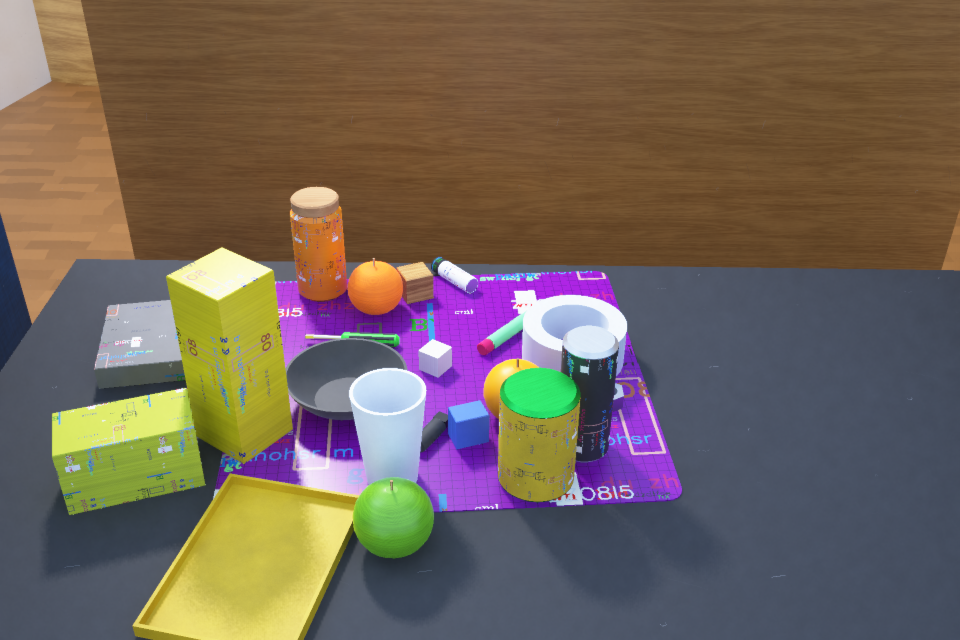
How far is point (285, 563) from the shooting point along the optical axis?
89.3 cm

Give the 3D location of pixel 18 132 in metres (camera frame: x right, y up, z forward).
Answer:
(-1.731, 0.703, 3.810)

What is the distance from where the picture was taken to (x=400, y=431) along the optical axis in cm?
91.9

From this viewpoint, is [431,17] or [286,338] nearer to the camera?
[286,338]

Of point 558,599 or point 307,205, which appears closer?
point 558,599

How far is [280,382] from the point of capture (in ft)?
3.303

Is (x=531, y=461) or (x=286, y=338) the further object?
(x=286, y=338)

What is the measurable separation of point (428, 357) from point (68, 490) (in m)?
0.389

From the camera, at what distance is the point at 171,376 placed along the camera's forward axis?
3.646ft

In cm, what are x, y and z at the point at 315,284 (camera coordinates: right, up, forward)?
(-19.9, 4.3, 123.2)

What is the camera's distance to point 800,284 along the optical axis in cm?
129.9

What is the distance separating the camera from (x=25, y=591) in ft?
2.855

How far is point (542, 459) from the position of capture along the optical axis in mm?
928

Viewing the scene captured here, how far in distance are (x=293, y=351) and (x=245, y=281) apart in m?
0.251

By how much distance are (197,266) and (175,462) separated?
0.608ft

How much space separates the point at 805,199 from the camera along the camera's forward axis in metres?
1.521

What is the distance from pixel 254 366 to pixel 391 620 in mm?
277

